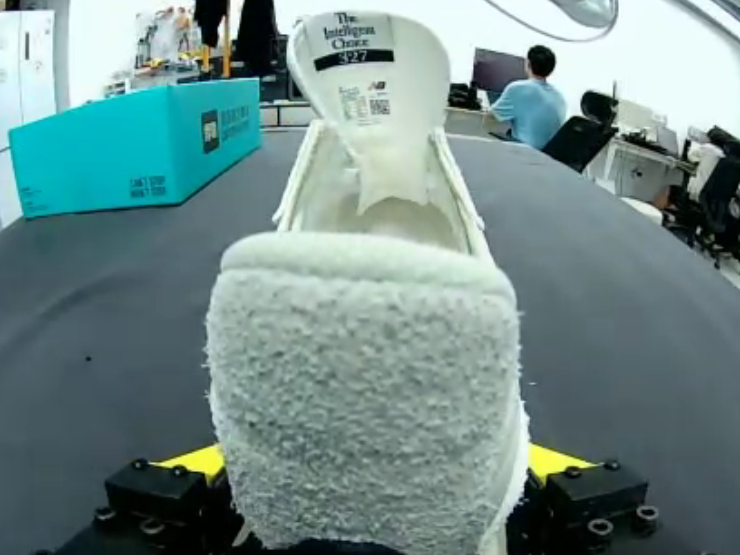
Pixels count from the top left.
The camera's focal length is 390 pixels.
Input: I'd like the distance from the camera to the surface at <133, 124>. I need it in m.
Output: 0.344 m
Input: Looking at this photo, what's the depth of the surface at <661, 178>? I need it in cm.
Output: 260.4 cm
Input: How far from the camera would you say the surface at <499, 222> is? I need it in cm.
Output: 38.3 cm
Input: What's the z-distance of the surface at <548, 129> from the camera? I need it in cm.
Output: 200.1 cm
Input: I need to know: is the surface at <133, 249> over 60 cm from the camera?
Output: no
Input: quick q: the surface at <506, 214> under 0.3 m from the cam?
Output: no
